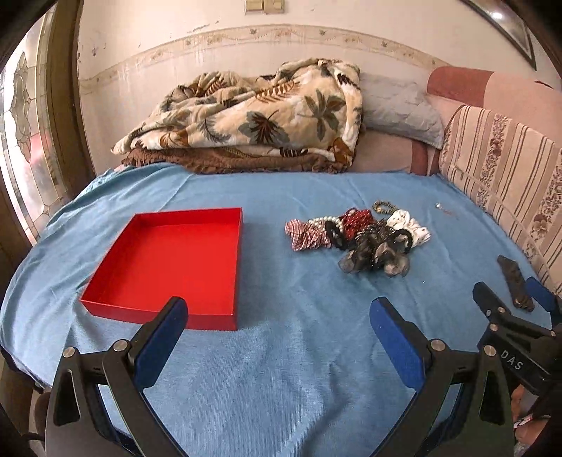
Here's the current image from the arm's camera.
What's the range from the camera to the folded leaf-print blanket seen at [253, 123]? Give it in cm. Not visible? Then just say "unknown".
55.7 cm.

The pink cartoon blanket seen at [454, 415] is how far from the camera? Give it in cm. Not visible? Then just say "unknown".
unknown

what depth is the empty red tray at
Give it in cm. Not visible? Then just say "unknown".
31.4 cm.

What is the distance between the spot at [340, 408] and the spot at [230, 345], measured point to point? Give it in cm.
14.1 cm.

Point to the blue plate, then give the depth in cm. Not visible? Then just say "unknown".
unknown

How far does the camera sit from the spot at [177, 396]? Give it in cm.
16.4 cm.

